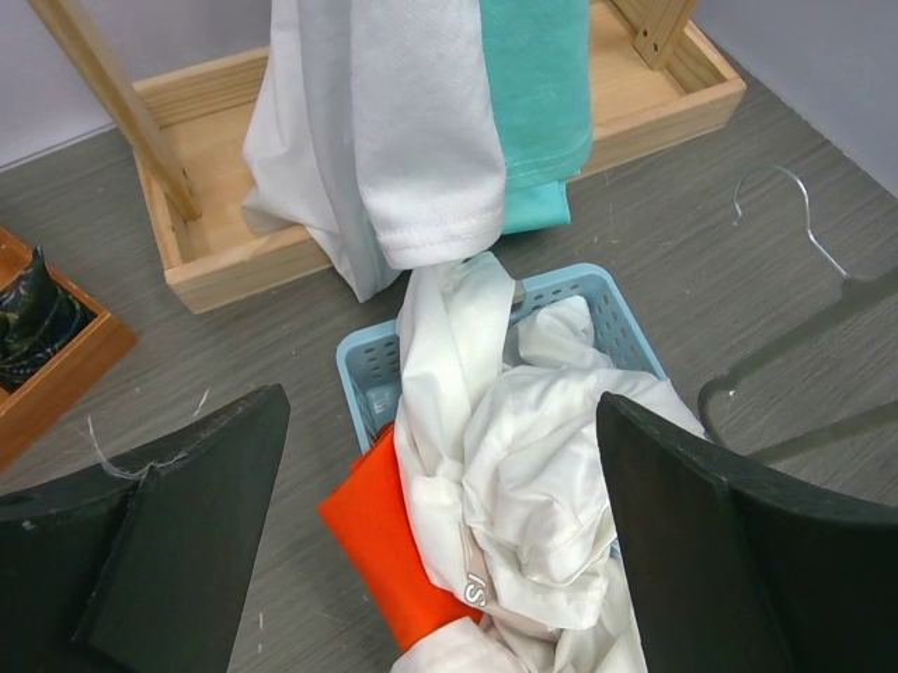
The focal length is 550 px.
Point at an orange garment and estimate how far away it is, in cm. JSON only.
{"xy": [386, 539], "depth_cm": 30.7}
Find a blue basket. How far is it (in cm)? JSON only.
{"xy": [358, 358], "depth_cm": 39.5}
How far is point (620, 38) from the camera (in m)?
0.629
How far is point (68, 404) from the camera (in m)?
0.439
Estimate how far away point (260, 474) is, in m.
0.130
